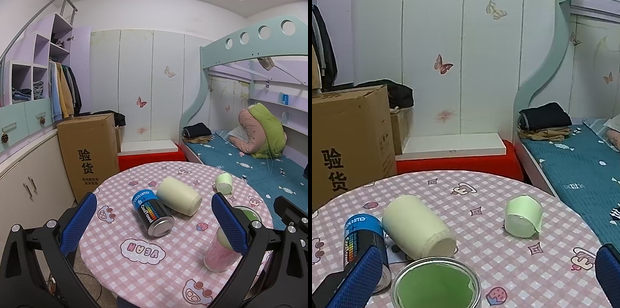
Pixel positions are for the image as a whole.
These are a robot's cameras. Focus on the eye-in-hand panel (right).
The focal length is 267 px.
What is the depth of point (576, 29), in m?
1.60
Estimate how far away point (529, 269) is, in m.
0.37
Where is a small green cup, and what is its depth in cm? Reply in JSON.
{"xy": [521, 216], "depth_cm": 40.9}
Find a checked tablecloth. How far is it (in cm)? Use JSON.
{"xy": [530, 280], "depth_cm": 34.9}
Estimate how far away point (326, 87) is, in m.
1.37
